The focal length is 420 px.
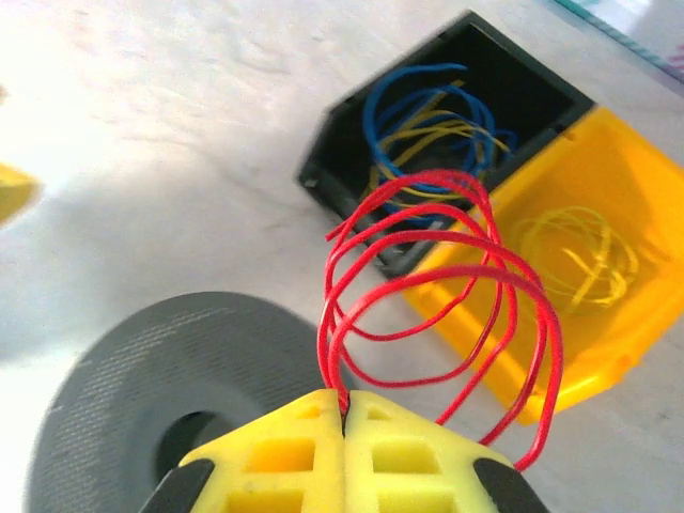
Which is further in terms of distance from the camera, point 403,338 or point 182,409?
point 403,338

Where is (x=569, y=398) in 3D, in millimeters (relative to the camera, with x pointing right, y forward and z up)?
(134, 240, -81)

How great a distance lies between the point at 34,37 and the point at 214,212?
304mm

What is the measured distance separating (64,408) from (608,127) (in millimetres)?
388

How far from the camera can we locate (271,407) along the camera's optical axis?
242 millimetres

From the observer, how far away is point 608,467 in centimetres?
28.0

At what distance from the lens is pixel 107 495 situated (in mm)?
234

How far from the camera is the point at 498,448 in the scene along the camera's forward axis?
288mm

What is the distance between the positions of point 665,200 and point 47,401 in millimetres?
467

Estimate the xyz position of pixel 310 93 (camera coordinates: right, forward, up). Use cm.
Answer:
(-2.5, 39.8, 15.6)

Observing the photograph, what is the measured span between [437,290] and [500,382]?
0.233ft

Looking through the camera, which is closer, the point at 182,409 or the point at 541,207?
the point at 182,409

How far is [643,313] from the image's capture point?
0.840 ft

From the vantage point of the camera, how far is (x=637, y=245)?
309mm

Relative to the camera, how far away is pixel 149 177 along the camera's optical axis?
379mm

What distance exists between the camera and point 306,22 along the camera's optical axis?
0.428 m

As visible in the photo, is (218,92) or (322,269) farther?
(218,92)

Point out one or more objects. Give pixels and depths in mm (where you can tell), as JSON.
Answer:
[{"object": "red cable", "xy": [440, 271]}, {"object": "black bin", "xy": [331, 160], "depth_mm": 330}, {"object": "yellow bin", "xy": [604, 171], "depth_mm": 298}, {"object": "black spool", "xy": [139, 395], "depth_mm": 249}]
